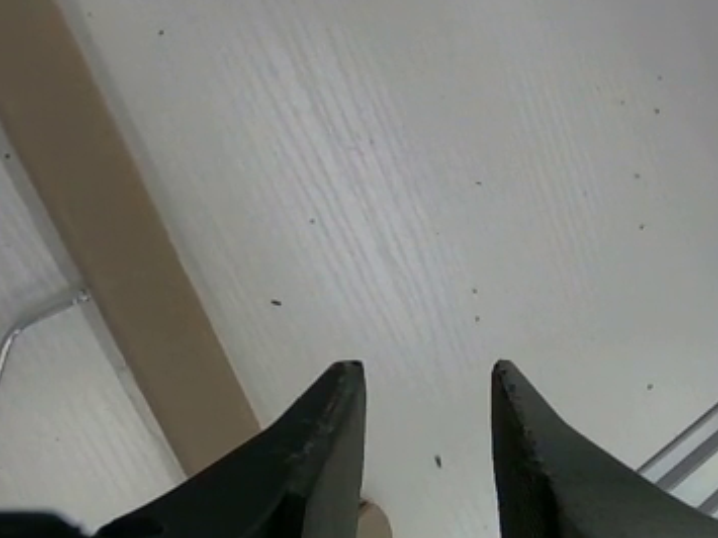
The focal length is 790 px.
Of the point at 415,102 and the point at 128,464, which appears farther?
the point at 415,102

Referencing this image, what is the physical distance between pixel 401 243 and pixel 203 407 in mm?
94

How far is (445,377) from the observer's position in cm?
31.3

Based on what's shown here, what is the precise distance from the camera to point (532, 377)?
331 millimetres

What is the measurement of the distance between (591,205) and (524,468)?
0.260 metres

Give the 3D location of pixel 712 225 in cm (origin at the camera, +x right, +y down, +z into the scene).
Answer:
(17.0, -2.1, 36.7)

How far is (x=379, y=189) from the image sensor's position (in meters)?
0.291

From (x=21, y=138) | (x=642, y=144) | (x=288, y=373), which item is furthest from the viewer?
(x=642, y=144)

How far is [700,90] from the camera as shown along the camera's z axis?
354 millimetres

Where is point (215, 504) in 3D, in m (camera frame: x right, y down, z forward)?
(-0.015, 0.024, 0.082)

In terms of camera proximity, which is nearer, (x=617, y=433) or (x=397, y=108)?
(x=397, y=108)

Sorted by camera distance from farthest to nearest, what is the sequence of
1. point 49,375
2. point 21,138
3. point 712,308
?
point 712,308, point 49,375, point 21,138

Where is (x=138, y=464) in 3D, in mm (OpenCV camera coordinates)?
(-73, 65, 265)

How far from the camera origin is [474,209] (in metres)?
0.309

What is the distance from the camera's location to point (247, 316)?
0.904ft

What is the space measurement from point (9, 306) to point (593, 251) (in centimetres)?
22.8

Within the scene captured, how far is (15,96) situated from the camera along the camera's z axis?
227 mm

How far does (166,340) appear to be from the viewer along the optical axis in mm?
252

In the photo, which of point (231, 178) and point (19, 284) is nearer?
point (19, 284)

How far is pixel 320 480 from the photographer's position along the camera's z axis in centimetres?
9.0

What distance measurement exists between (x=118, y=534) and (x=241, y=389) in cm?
20.7

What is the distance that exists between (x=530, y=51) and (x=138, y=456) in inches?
8.28

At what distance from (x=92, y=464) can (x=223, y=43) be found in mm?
143
